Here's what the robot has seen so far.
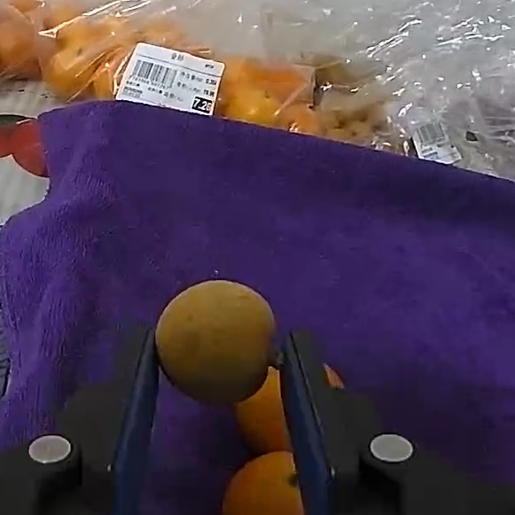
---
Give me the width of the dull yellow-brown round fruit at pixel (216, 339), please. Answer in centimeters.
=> 2.4cm
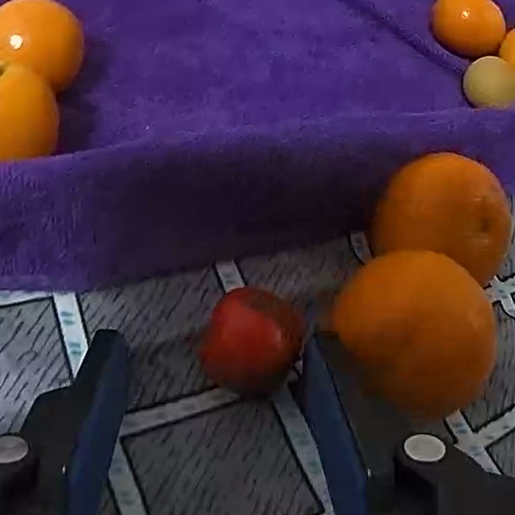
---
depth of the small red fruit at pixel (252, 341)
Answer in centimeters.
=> 11.4cm
